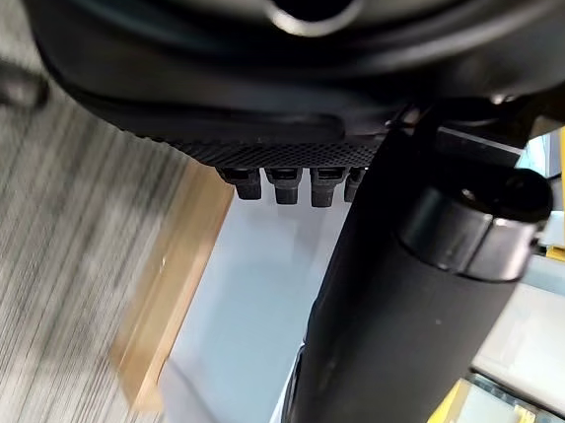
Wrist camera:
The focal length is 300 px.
point 54,349 or point 347,159 nearer to camera
A: point 54,349
B: point 347,159
B: point 347,159
Is point 55,387 less than 1 metre from the camera?
A: Yes
B: No
A: Yes
Which is the more faraway one, point 257,226 or point 176,220?
A: point 257,226
B: point 176,220
B: point 176,220
Is point 105,350 less than 0.3 metres from the camera?
A: Yes
B: No
B: No
I need the actual distance from point 55,387 to point 347,159, not the on-screen one.
A: 1.15 metres
B: 0.75 metres
B: 0.75 metres
How far back from the lens is point 211,158?
A: 0.10 metres
B: 0.21 metres
C: 0.14 metres
D: 0.07 metres
A: 0.10 metres
